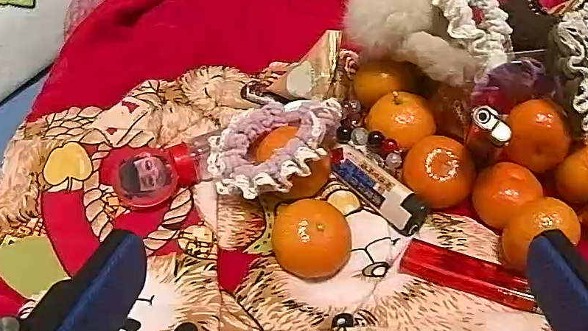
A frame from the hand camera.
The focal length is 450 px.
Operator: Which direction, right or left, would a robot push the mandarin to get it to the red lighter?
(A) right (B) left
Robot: (A) right
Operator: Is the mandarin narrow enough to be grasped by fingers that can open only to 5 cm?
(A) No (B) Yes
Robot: (B) Yes
